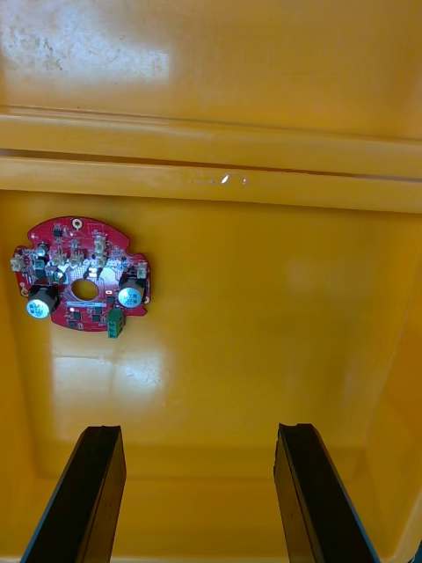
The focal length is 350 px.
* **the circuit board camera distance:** 22.6 centimetres.
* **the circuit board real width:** 9.0 centimetres.
